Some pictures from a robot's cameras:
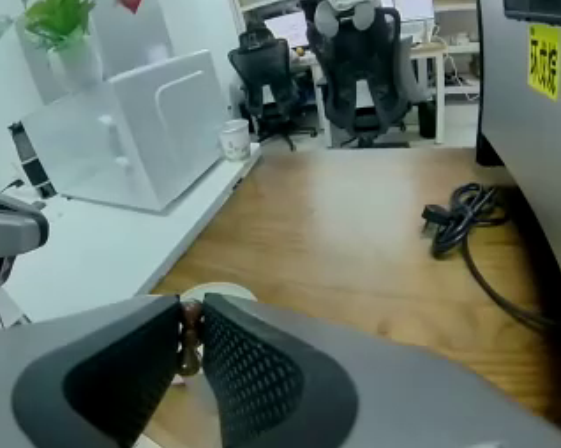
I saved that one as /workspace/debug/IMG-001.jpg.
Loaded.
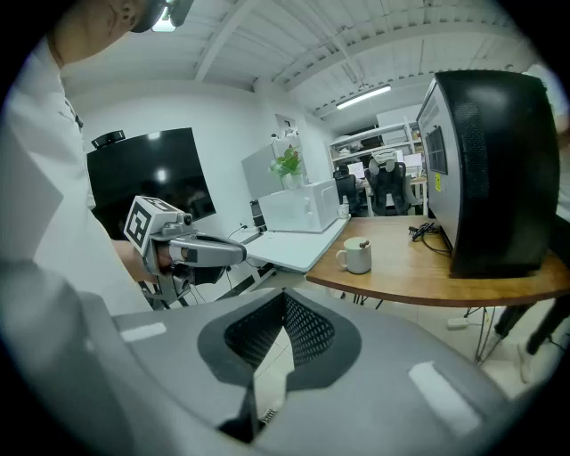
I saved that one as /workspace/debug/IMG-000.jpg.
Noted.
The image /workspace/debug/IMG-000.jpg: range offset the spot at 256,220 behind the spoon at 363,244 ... 681 mm
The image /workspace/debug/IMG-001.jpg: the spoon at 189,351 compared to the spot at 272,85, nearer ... the spoon at 189,351
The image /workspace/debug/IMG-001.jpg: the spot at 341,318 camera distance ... 302 mm
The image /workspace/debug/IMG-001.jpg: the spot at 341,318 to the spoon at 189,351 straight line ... 228 mm
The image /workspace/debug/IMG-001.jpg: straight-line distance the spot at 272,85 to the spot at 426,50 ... 1235 mm
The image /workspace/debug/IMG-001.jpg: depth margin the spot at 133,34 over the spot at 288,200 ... 335 mm
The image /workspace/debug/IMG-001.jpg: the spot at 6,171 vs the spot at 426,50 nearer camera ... the spot at 6,171
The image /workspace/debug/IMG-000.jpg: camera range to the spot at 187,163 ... 801 mm
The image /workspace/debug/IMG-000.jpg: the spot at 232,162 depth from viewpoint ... 1424 mm
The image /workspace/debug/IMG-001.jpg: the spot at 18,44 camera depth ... 663 mm
